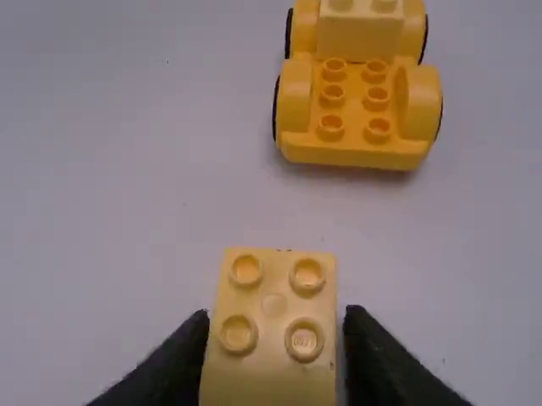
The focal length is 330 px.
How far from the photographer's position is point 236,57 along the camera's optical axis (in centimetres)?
17.4

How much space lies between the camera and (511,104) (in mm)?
152

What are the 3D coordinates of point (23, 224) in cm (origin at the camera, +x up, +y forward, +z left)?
(-0.7, 12.3, 9.6)

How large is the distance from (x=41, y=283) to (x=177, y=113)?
8.7cm

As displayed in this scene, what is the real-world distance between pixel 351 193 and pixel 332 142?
0.024m

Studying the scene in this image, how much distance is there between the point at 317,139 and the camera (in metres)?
0.115

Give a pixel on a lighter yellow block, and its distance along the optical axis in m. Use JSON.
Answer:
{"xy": [361, 31], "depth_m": 0.125}

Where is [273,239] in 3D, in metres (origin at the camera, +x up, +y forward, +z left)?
(-0.012, 0.118, 0.002)

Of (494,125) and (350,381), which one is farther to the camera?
(494,125)

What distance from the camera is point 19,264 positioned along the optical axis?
0.115m

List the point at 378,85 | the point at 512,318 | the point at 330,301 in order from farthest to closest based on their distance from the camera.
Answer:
1. the point at 378,85
2. the point at 512,318
3. the point at 330,301

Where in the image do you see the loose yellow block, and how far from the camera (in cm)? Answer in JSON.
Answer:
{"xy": [276, 304], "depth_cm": 8.1}

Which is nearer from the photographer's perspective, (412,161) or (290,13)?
(412,161)

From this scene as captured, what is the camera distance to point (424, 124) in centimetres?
11.0

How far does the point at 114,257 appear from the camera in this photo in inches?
4.55

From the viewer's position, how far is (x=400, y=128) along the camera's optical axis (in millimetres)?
113

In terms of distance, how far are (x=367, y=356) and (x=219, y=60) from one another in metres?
0.157

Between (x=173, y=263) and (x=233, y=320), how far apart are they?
0.147ft

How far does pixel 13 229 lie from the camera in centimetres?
12.2
